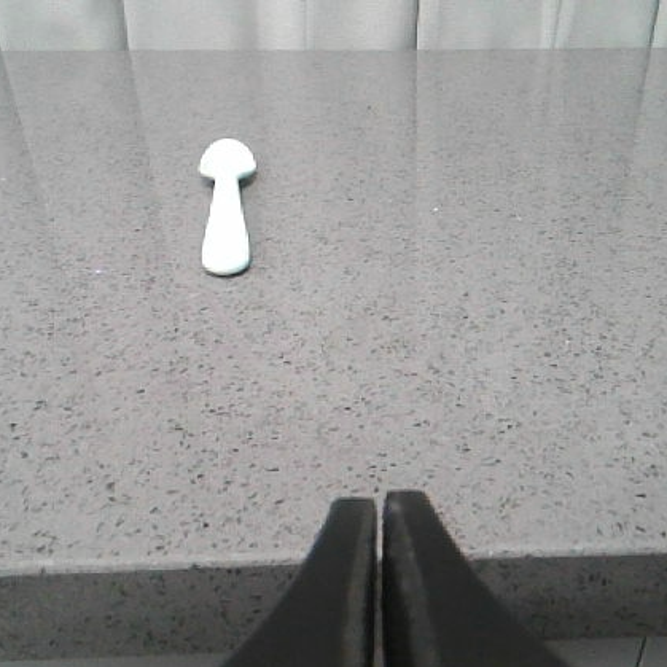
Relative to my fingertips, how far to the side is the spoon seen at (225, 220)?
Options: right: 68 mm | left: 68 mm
left: 68 mm
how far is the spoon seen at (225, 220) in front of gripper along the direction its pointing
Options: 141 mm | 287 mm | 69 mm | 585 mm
287 mm
